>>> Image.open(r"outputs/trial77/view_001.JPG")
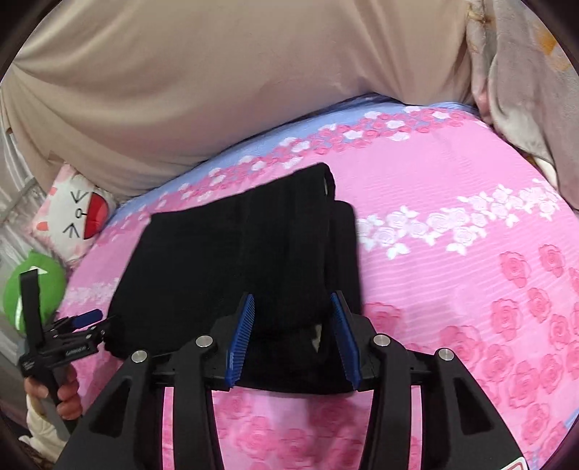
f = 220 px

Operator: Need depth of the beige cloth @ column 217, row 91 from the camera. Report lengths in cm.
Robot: 37.4 cm.
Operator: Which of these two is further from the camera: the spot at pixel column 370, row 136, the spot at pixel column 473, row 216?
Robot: The spot at pixel column 370, row 136.
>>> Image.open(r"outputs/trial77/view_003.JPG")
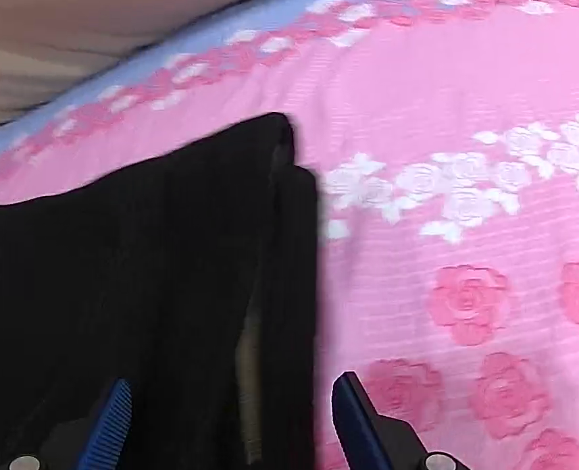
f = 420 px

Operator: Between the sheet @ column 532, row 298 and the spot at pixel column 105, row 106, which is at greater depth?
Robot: The spot at pixel column 105, row 106.
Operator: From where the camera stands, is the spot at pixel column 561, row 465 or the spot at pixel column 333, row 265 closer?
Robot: The spot at pixel column 561, row 465.
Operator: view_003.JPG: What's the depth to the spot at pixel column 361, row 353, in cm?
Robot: 15.8 cm.
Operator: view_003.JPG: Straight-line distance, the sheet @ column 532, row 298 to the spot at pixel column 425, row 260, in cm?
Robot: 5.2 cm.
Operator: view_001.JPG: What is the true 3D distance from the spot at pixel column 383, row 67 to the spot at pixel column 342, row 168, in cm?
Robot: 27.5 cm.
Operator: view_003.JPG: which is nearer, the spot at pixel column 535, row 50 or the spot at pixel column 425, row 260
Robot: The spot at pixel column 425, row 260.
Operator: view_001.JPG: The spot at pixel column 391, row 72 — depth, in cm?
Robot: 32.2 cm.
